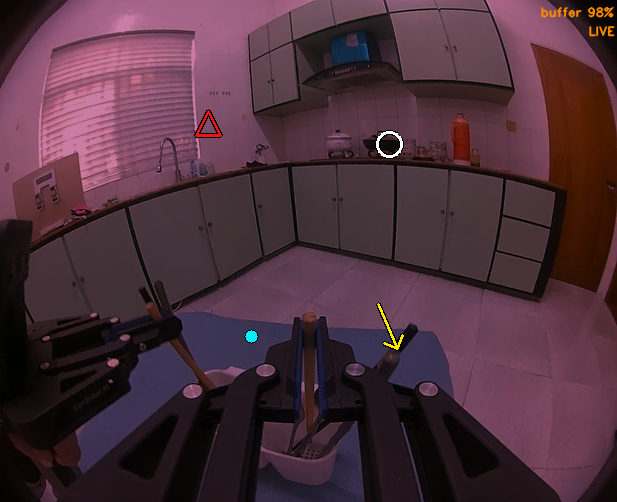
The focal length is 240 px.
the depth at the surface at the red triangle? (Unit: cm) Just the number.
176
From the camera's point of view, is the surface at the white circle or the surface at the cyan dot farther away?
surface at the white circle
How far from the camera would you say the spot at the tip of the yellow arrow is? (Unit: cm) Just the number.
14
